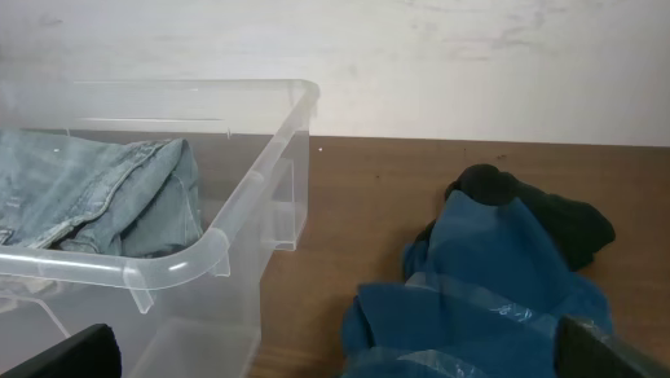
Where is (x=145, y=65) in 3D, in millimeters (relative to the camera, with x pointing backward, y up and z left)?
(-624, 187, 287)

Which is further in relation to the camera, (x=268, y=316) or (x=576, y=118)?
(x=576, y=118)

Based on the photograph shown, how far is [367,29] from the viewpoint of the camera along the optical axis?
551mm

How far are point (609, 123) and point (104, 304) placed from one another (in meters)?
0.61

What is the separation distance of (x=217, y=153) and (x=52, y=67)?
1.388 ft

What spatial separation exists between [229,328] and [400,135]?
0.44 metres

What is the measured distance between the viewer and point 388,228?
1.390ft

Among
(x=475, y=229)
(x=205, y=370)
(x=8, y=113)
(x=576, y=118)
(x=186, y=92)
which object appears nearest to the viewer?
(x=205, y=370)

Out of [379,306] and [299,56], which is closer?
[379,306]

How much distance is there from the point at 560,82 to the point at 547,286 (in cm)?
38.5

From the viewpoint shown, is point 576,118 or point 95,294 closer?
point 95,294

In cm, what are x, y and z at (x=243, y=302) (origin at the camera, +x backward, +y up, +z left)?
(-26.2, -7.2, 5.8)

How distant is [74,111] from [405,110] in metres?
0.41

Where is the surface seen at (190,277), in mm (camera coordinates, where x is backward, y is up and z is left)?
(-176, -38, 62)

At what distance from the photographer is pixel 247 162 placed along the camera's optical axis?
436 mm

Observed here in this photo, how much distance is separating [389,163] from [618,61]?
0.989ft

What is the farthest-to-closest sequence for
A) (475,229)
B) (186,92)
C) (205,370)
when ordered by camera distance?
(186,92)
(475,229)
(205,370)

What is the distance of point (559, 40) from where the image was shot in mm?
521

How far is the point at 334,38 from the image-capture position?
1.849 ft

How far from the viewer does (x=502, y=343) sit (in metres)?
0.22

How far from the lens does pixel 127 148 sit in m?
0.35

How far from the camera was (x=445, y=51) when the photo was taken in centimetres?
54.8

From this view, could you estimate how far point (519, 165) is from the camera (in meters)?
0.53
